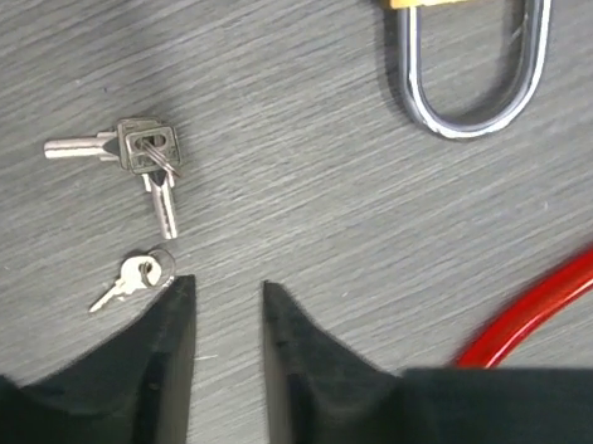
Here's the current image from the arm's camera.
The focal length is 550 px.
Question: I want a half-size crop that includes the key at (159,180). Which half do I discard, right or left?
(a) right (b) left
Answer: a

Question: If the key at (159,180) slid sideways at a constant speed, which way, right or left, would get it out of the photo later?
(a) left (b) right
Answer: b

